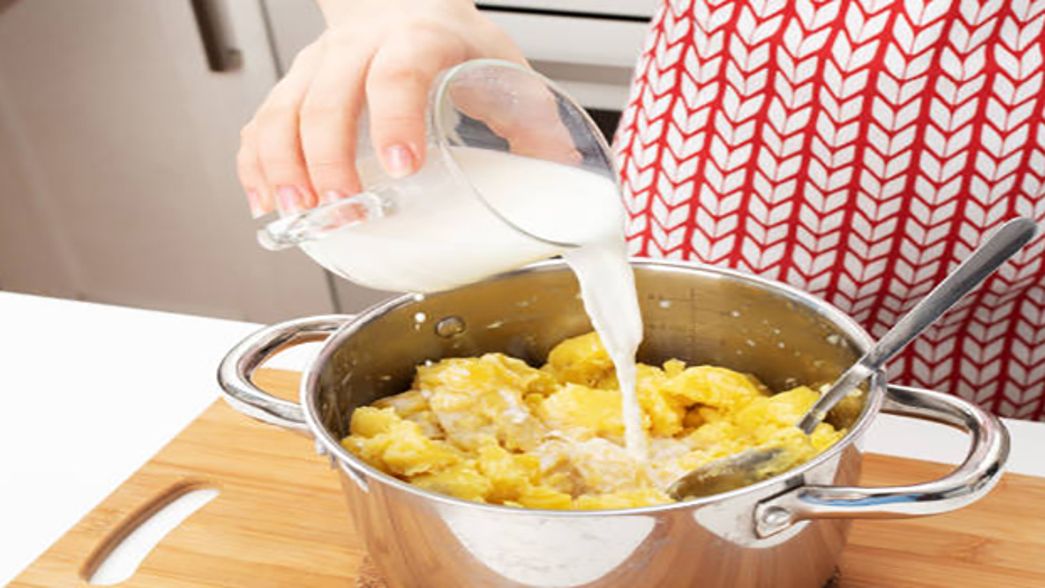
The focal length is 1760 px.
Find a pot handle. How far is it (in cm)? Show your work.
Position in the image: (913, 494)
Opposite edges: (758, 531), (1007, 430)
Apparent size = √((1007 - 758)² + (531 - 430)²) = 269 px
Real size ≈ 9.5 cm
Depth = focal length · real size / apparent size = 1760 · 9.5 / 269 = 62.2 cm
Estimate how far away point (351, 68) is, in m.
0.717
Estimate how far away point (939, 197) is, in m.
0.916
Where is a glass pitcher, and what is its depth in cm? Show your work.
Position in the image: (471, 190)
Opposite edges: (266, 247), (598, 136)
Apparent size = √((598 - 266)² + (247 - 136)²) = 350 px
Real size ≈ 13.2 cm
Depth = focal length · real size / apparent size = 1760 · 13.2 / 350 = 66.4 cm
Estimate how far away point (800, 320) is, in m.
0.755
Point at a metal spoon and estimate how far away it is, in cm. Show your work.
Position in the image: (862, 367)
Opposite edges: (674, 498), (1034, 222)
Apparent size = √((1034 - 674)² + (498 - 222)²) = 454 px
Real size ≈ 17.7 cm
Depth = focal length · real size / apparent size = 1760 · 17.7 / 454 = 68.6 cm
